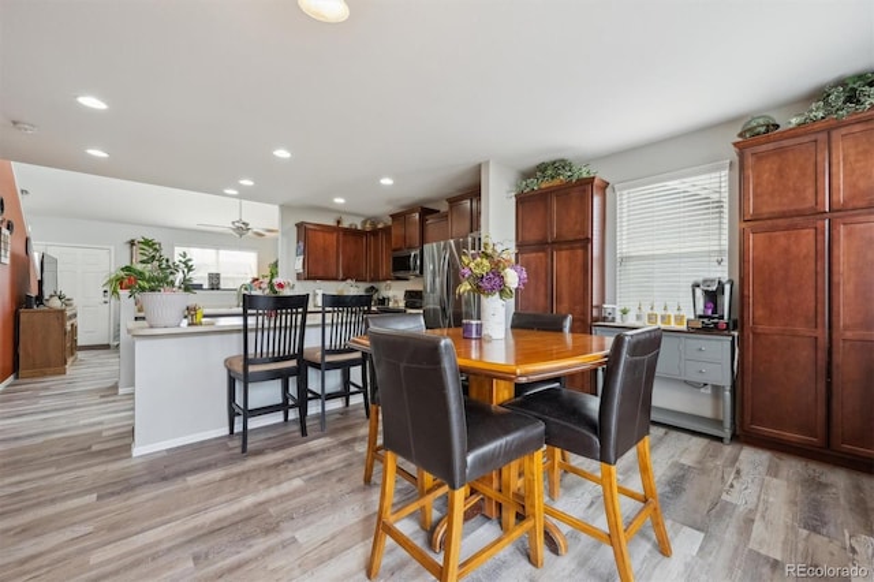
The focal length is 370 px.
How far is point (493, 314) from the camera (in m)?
2.113
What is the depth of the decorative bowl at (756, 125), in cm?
264.5
